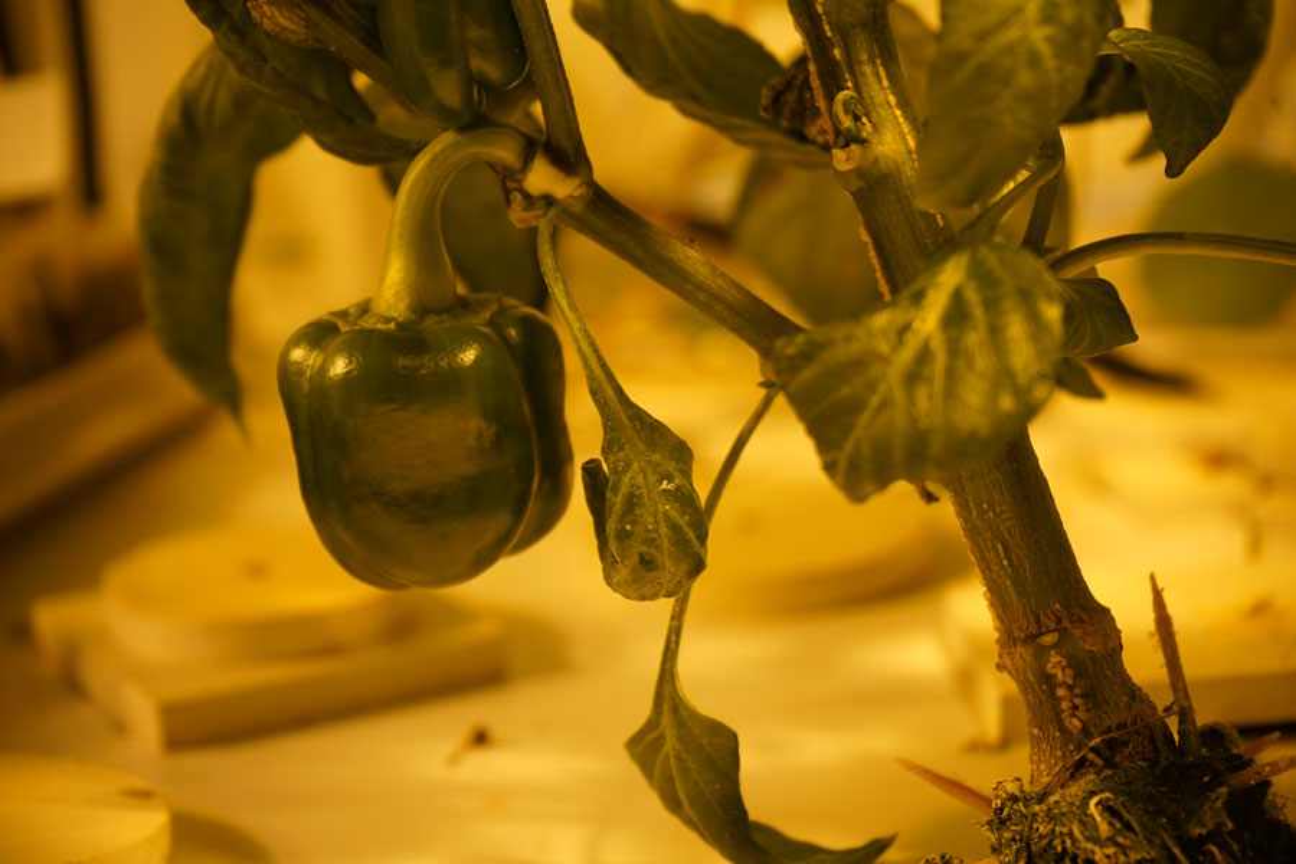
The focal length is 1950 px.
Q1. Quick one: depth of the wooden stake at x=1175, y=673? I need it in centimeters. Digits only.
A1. 46.8

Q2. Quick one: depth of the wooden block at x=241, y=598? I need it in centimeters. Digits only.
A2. 71.1

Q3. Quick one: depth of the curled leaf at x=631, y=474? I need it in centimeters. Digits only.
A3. 43.9

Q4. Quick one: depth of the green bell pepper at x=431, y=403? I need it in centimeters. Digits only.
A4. 46.9

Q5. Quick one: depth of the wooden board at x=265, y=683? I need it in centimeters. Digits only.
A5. 66.2

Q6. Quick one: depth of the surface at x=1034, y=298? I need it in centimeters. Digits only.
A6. 39.4

